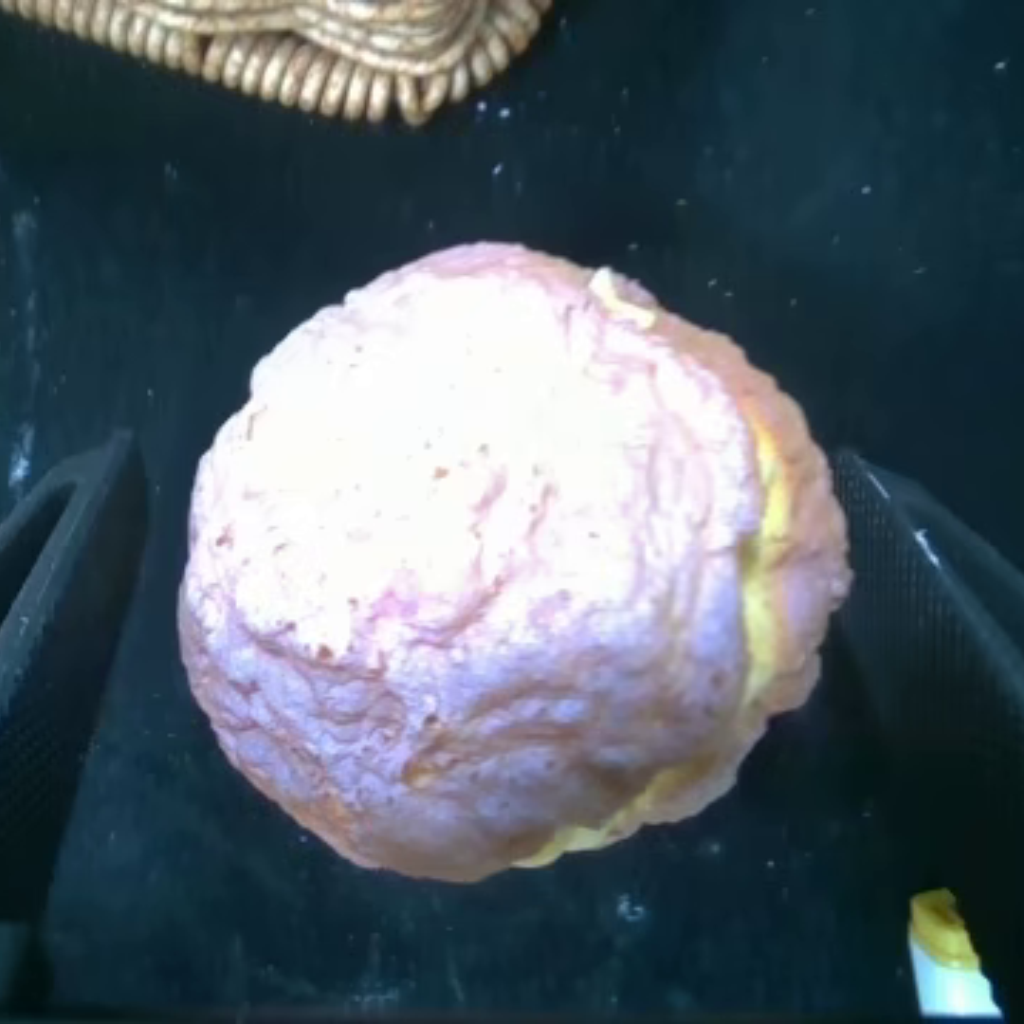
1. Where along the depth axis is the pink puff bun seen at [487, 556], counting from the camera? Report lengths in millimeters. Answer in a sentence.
I'd say 81 mm.
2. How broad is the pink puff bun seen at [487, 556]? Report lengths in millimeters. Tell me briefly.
Close to 65 mm.
